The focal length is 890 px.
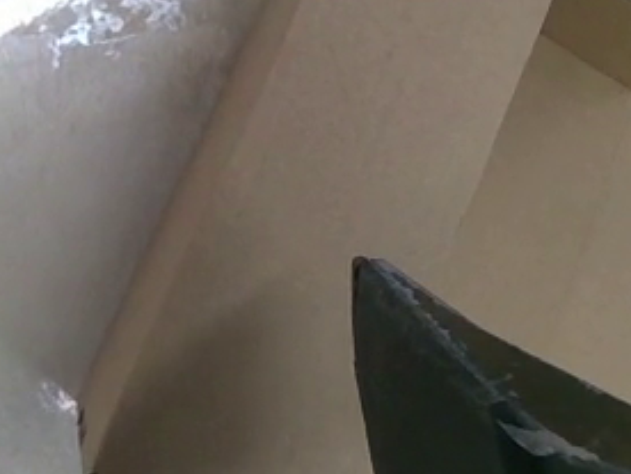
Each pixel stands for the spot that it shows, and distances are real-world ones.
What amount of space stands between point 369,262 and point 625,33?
0.629 ft

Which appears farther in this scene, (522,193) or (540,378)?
(522,193)

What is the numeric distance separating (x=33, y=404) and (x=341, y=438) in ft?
0.360

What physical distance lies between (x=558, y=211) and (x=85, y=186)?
165mm

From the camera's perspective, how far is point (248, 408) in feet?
0.586

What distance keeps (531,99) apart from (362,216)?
0.153 metres

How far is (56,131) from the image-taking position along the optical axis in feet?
0.817

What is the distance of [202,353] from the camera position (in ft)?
0.580

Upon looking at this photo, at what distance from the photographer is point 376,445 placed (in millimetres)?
133

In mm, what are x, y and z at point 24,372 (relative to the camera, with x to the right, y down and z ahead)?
(-83, 38, 251)

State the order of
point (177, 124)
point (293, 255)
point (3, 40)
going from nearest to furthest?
point (293, 255), point (3, 40), point (177, 124)

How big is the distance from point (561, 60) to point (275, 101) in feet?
0.563

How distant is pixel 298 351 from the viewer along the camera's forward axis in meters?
0.181

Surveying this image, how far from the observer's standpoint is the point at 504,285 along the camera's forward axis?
316 millimetres

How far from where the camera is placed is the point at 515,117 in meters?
0.314

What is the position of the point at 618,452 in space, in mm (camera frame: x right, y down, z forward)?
(24, 17, 77)

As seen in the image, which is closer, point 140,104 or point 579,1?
point 140,104

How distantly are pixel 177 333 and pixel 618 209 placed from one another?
20.9 cm

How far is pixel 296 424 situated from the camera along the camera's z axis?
181 mm

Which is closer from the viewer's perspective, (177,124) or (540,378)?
(540,378)

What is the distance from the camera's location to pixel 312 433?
0.181 m

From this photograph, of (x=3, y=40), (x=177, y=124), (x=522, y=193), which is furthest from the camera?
(x=522, y=193)

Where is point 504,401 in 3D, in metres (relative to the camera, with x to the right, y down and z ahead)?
(0.018, 0.015, 0.091)
